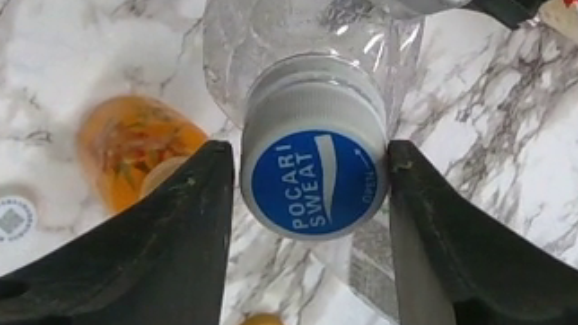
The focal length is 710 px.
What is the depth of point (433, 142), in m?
0.534
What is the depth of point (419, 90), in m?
0.517
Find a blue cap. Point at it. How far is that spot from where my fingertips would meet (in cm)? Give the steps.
Where the fingertips would meet: pixel (308, 158), depth ≈ 14.9 cm
Blue cap: pixel (313, 184), depth ≈ 14.1 cm
Forward = object depth − fingertip depth = 14.1 − 14.9 = -0.8 cm
Right of the fingertips ≈ 0.1 cm
Down from the fingertips ≈ 0.4 cm
Distance = √(forward² + right² + down²) = √((-0.8)² + 0.1² + 0.4²) = 0.9 cm
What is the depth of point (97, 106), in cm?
40.3
